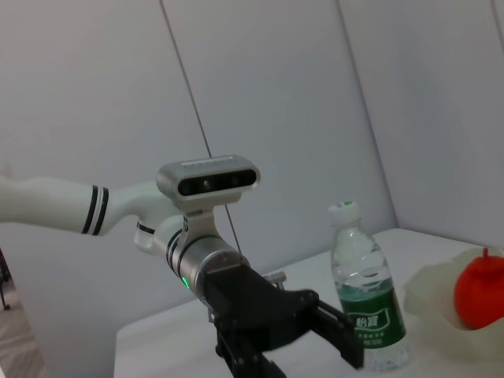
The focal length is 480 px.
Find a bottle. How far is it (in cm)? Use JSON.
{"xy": [361, 273], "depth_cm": 48.5}
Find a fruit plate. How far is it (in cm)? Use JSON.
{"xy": [429, 290], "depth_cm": 56.7}
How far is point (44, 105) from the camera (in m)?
0.83
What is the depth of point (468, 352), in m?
0.49
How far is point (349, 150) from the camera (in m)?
0.99
